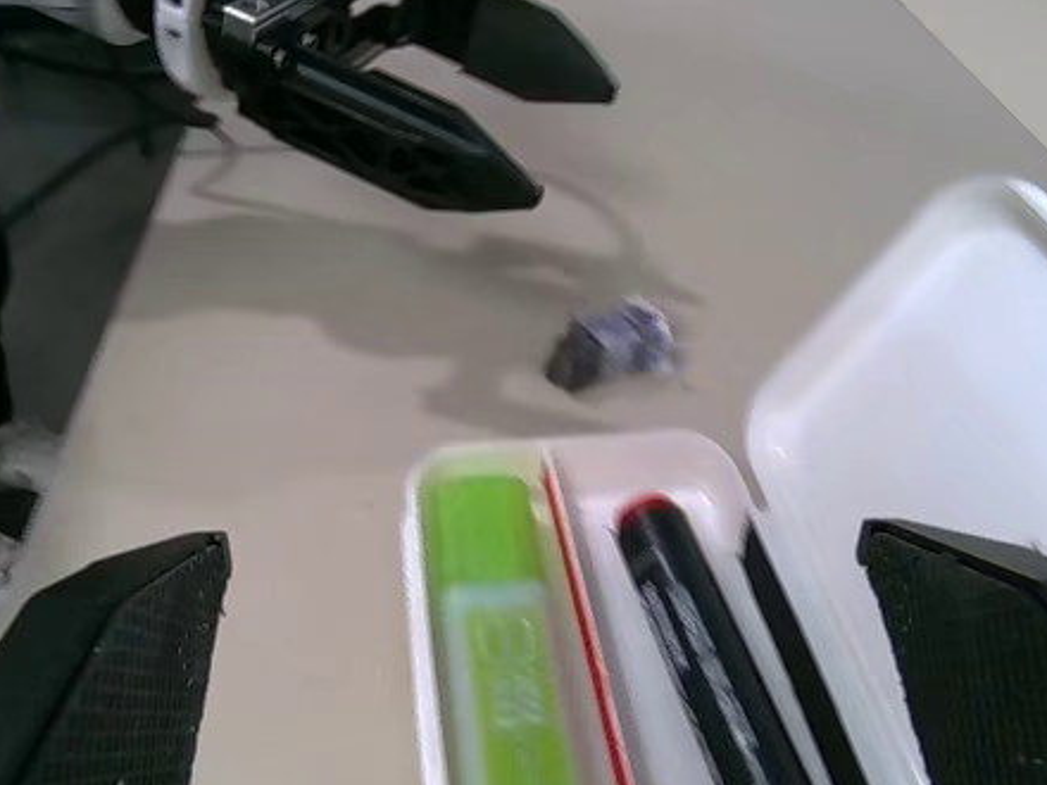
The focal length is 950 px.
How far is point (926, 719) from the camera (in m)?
0.090
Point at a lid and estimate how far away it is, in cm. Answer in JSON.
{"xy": [479, 515], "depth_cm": 23.1}
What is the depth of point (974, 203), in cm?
19.7
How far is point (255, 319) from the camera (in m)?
0.308
